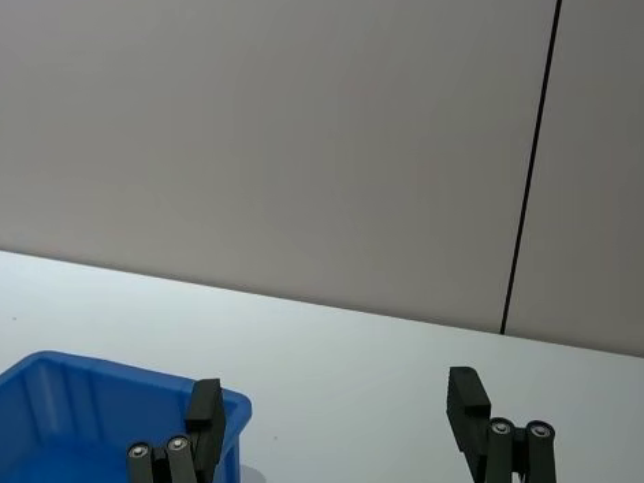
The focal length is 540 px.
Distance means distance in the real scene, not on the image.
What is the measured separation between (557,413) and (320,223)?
30.0 centimetres

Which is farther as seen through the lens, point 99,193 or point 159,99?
point 99,193

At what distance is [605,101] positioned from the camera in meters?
0.474

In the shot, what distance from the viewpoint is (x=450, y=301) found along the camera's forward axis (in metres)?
0.589

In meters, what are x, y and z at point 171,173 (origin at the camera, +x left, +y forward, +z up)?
(0.176, 0.632, 0.080)

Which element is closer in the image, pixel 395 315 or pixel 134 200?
pixel 395 315

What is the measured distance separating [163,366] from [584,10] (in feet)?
1.609

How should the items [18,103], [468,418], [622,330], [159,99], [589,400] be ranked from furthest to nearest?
[18,103], [159,99], [622,330], [589,400], [468,418]

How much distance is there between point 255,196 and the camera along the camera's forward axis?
612mm

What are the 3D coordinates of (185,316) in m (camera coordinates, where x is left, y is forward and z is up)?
(0.151, 0.594, -0.083)

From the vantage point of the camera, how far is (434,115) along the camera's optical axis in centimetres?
52.4

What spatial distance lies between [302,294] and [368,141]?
0.654 ft

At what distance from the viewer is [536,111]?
1.624 feet

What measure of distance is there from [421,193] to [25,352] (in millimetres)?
427

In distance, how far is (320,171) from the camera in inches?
22.80

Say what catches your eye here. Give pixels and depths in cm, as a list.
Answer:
- box (34,442): 39.7 cm

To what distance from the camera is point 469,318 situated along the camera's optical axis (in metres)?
0.589

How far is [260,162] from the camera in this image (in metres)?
0.595
